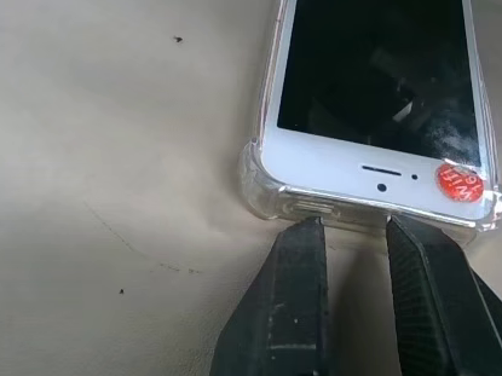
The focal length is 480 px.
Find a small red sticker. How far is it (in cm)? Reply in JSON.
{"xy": [460, 180], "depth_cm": 10.7}
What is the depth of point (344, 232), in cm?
10.8
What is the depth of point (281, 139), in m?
0.102
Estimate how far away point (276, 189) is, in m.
0.097
